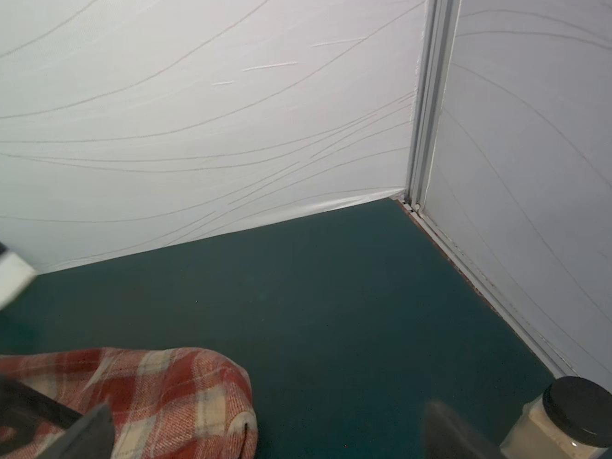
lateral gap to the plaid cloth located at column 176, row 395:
Left by 80 mm
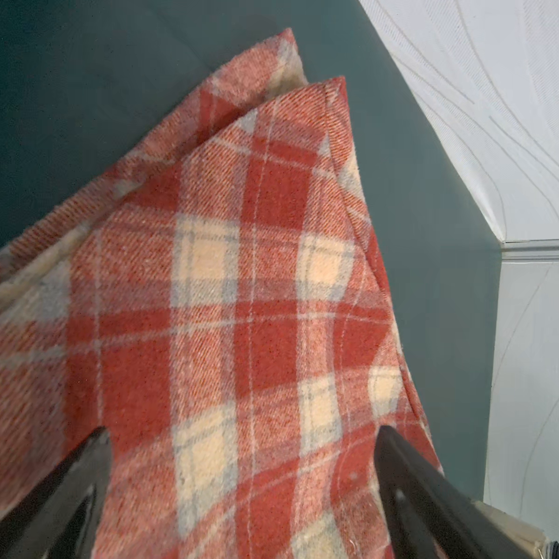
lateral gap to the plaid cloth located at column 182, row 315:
Left by 27 mm
